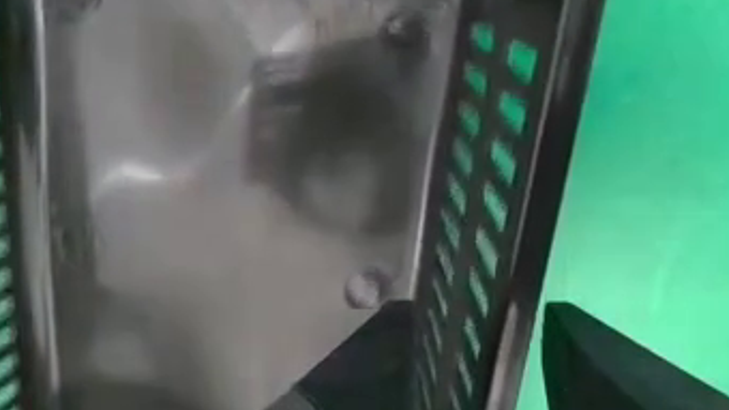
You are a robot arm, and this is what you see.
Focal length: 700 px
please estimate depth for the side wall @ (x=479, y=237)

0.109 meters

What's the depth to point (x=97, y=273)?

0.160 meters

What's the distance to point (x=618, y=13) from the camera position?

0.121 meters

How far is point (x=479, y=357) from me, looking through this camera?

0.104 meters

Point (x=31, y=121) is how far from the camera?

0.150 meters

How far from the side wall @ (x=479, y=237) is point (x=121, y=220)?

0.085 meters

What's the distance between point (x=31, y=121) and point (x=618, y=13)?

0.119 meters

